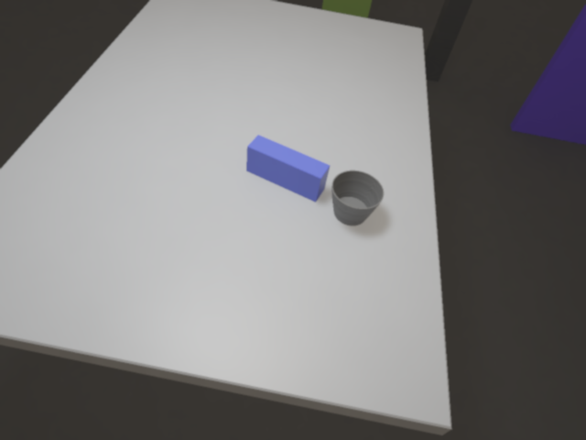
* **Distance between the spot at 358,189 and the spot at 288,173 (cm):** 10.4
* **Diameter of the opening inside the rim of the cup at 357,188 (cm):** 6.9
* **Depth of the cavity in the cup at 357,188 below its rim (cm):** 4.3
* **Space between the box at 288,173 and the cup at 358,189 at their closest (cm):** 1.5
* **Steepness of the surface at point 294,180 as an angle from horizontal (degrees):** 90
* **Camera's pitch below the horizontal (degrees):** 50
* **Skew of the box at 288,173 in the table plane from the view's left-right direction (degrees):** 27
